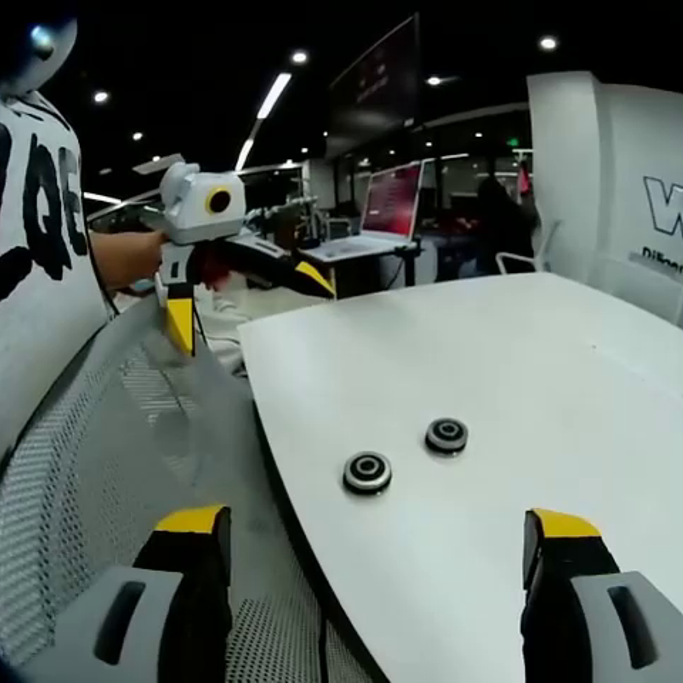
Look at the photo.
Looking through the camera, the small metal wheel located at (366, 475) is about 25 centimeters away.
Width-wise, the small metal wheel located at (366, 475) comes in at 4 centimeters.
